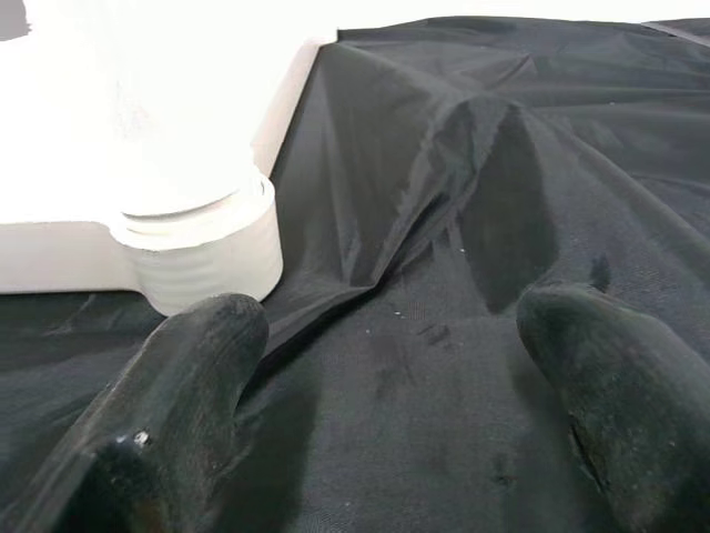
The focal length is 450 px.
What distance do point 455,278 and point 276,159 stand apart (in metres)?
0.151

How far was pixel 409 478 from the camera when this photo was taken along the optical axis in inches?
4.23

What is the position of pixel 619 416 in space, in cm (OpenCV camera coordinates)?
(4.1, 2.4, 6.8)

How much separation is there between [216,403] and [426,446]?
63 millimetres

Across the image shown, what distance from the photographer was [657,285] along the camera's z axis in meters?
0.159

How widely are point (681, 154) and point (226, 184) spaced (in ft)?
0.858

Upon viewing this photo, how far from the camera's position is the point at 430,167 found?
24.4 cm

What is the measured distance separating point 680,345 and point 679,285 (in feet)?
0.367

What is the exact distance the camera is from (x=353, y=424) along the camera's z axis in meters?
0.121

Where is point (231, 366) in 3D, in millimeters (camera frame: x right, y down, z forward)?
(-22, 19, 79)

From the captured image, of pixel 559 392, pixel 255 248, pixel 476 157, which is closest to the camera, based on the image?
pixel 559 392

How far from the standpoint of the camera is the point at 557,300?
3.44 inches

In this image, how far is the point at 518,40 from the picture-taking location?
493mm

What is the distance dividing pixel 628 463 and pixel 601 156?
9.13 inches

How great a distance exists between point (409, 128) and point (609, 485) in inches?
9.64

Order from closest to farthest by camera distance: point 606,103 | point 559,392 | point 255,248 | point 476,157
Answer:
1. point 559,392
2. point 255,248
3. point 476,157
4. point 606,103

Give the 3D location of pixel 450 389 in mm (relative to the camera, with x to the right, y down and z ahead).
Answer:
(28, 37, 129)

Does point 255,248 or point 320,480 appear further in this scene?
point 255,248

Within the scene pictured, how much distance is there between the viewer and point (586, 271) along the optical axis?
0.169 metres

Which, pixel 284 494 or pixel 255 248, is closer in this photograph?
pixel 284 494

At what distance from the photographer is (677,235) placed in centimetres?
18.1

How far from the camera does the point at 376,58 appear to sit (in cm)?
42.6

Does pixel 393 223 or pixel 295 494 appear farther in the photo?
pixel 393 223
